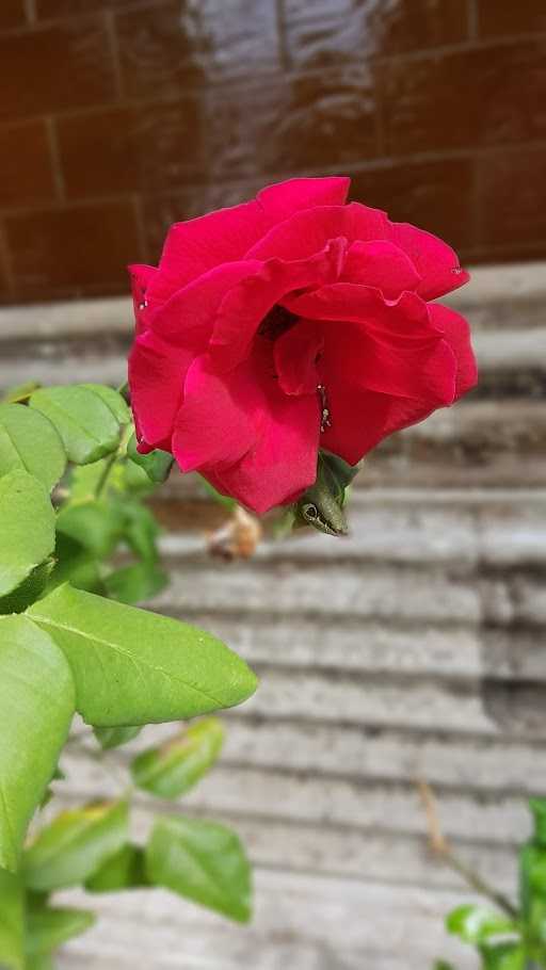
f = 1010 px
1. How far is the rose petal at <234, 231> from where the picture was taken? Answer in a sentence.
The rose petal at <234, 231> lies at roughly 0.265 metres from the camera.
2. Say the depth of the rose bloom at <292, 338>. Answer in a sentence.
The picture puts the rose bloom at <292, 338> at a depth of 0.271 metres.
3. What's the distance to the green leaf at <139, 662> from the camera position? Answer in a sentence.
Measured from the camera, the green leaf at <139, 662> is 0.272 metres away.
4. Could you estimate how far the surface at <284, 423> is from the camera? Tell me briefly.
The scene depth at the surface at <284, 423> is 0.275 metres.
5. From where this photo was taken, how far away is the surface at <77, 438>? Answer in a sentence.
The distance from the camera to the surface at <77, 438> is 0.310 metres.
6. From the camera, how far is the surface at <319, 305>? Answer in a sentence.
In camera coordinates, the surface at <319, 305> has a depth of 0.260 metres.
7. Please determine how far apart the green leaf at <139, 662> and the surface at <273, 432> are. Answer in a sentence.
The actual distance between the green leaf at <139, 662> and the surface at <273, 432> is close to 0.072 metres.
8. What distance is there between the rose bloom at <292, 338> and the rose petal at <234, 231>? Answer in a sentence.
The distance from the rose bloom at <292, 338> to the rose petal at <234, 231> is 0.032 metres.
